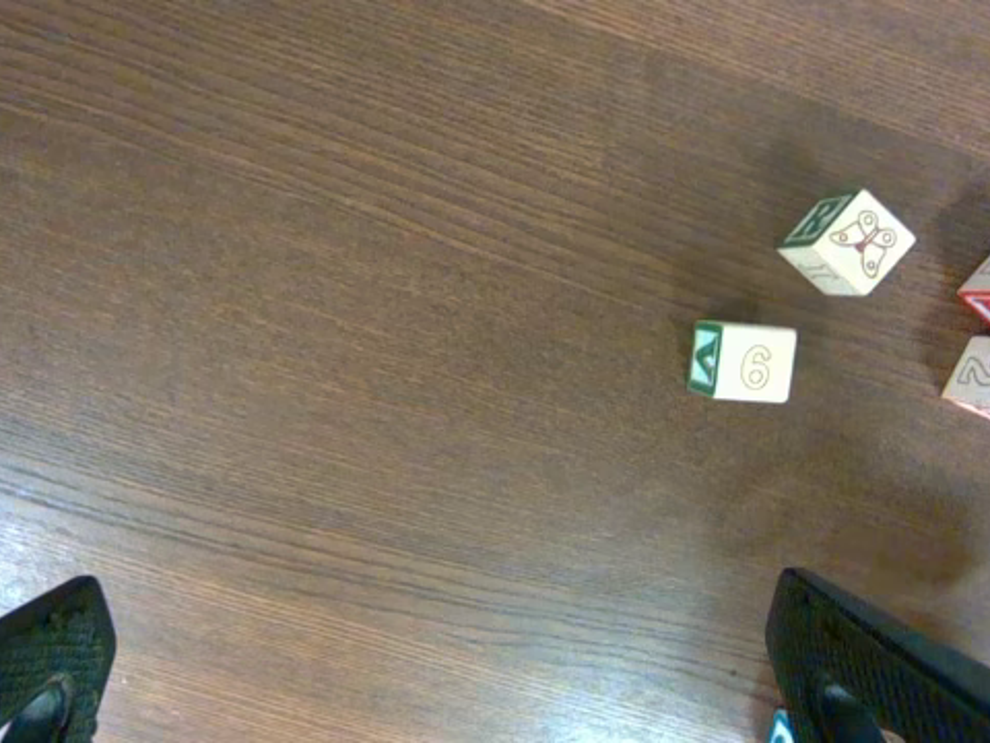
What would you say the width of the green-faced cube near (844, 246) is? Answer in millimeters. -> The green-faced cube near (844, 246): about 40 millimeters.
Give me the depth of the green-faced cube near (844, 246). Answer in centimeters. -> It's about 26.1 centimeters away.
